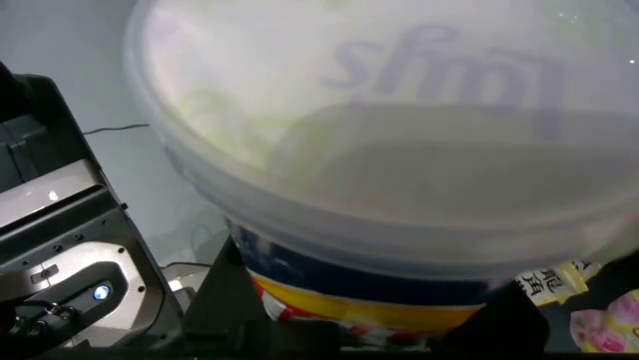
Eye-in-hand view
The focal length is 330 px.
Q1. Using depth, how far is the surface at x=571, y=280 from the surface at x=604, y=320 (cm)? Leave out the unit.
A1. 9.0

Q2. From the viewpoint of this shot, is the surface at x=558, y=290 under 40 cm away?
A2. No.

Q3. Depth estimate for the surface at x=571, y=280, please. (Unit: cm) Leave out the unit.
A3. 63.2

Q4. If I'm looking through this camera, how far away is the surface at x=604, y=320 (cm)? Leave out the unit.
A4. 55.4

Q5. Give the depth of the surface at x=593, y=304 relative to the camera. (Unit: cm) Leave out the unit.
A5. 63.0

